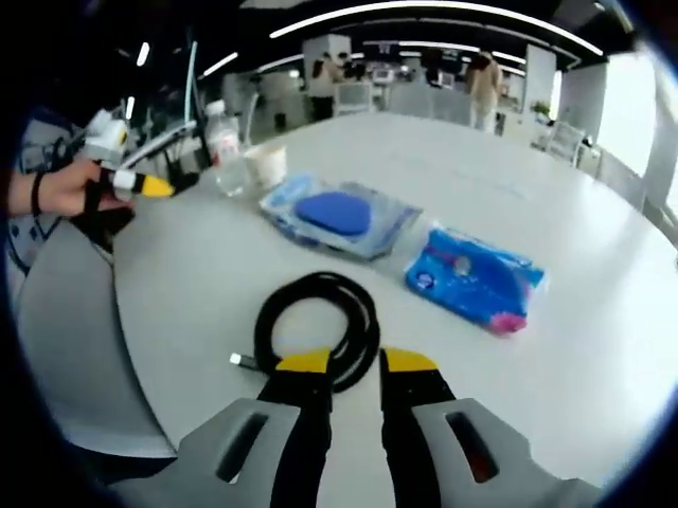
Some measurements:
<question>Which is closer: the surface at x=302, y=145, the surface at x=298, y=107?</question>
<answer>the surface at x=302, y=145</answer>
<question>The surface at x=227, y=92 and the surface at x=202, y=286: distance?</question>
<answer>about 187.9 inches</answer>
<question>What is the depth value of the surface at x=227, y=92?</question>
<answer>about 122.8 inches</answer>
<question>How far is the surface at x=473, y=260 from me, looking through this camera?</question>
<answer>about 7.6 inches</answer>
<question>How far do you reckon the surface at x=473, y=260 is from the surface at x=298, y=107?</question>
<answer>about 162.2 inches</answer>
